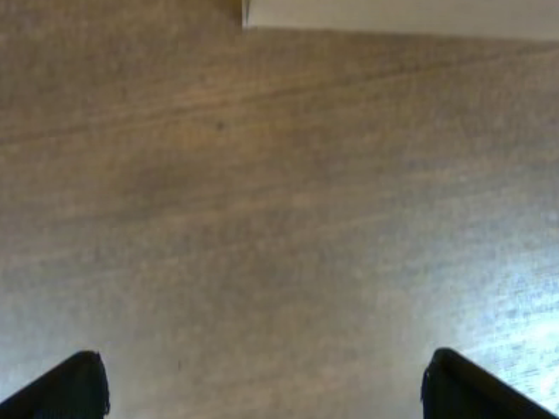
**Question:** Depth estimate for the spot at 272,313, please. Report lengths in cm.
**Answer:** The depth is 16.2 cm.

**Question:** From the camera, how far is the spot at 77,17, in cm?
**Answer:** That's 14.6 cm.

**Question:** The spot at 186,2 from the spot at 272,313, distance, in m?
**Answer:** My estimate is 0.108 m.

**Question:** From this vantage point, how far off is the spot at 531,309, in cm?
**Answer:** I'd say 17.1 cm.

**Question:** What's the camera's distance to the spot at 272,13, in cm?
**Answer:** Roughly 14.5 cm.

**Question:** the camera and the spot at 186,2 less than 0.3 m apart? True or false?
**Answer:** true

